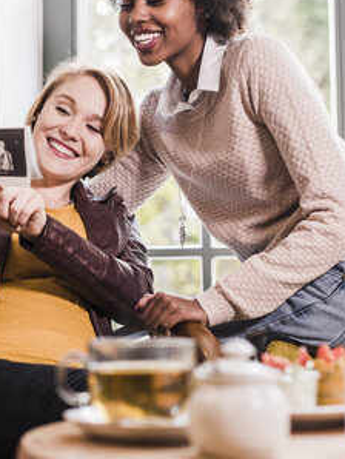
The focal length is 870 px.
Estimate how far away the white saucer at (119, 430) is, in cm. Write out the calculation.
Edge pixels: (64, 419), (188, 429)
Actual span ~ 12.0 cm
Span in the image = sqrt((188 - 64)**2 + (429 - 419)**2) = 124 px
Distance = focal length * actual span / span in the image = 870 * 12.0 / 124 = 84.2 cm
